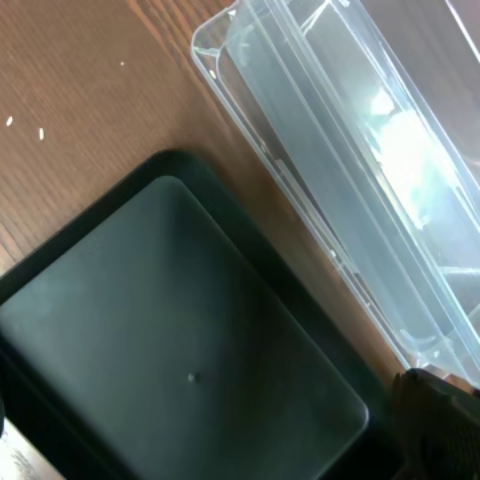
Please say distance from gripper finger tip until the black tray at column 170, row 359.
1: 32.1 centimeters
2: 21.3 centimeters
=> 2: 21.3 centimeters
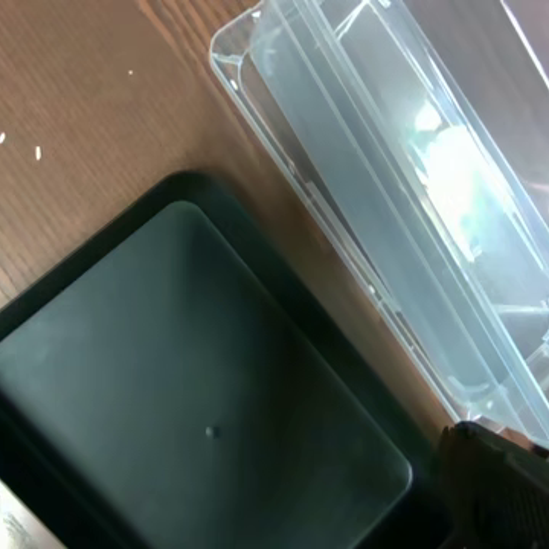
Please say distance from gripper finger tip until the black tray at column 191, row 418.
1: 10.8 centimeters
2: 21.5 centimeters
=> 2: 21.5 centimeters
